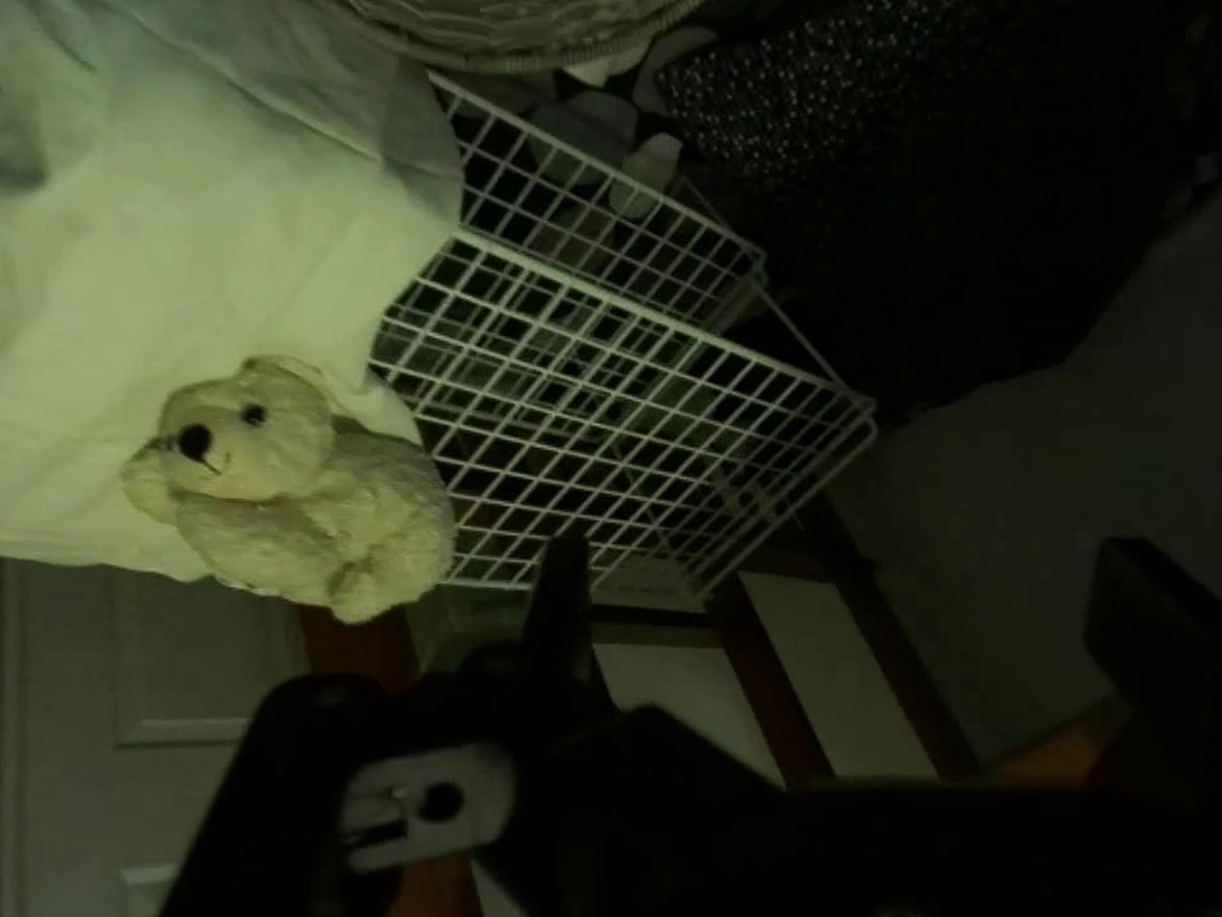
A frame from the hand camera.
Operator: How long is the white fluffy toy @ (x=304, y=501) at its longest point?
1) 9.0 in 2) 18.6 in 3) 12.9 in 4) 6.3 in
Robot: 4) 6.3 in
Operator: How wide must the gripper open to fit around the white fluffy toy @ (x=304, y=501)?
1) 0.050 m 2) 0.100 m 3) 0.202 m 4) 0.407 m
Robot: 2) 0.100 m
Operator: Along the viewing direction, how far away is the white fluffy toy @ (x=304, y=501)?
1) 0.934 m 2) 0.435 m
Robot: 2) 0.435 m
